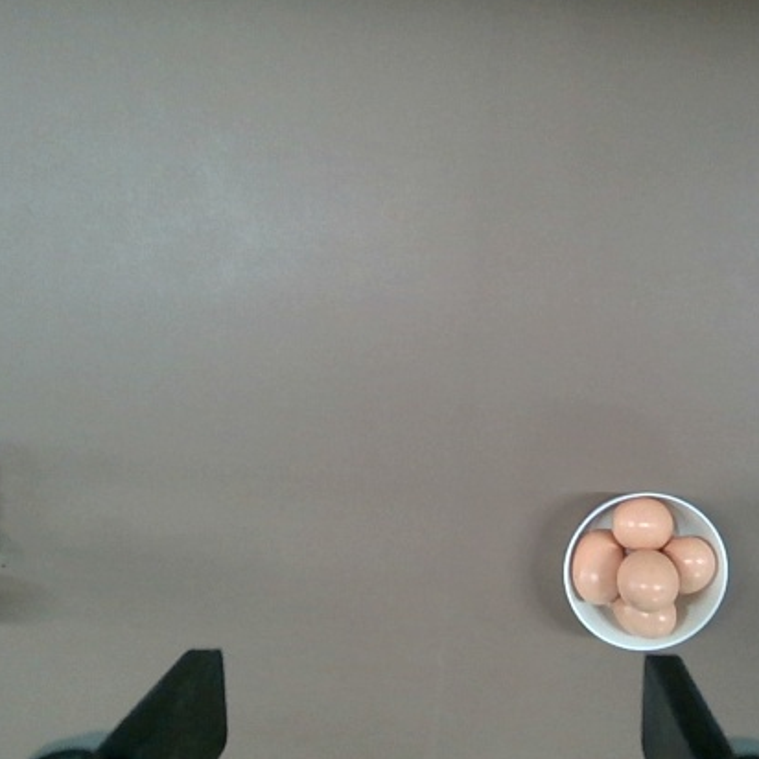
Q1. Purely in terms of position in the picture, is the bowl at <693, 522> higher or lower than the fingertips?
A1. Higher

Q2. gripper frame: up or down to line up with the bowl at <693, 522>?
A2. down

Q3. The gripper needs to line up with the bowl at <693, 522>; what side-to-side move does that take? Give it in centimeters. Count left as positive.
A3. -16.7

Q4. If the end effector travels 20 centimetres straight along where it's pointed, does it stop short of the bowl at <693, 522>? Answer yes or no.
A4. Yes

